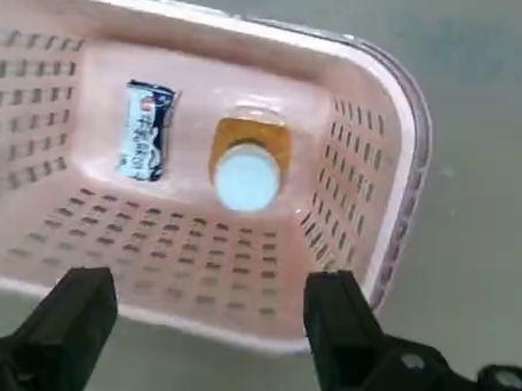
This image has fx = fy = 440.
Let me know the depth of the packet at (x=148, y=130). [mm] ~401 mm
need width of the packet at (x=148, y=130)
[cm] ~4.0 cm
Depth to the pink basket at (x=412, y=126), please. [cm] ~24.3 cm
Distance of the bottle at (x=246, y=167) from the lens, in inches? ~10.3 in
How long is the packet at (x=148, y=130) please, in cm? ~9.0 cm
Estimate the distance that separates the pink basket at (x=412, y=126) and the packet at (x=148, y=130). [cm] ~23.8 cm
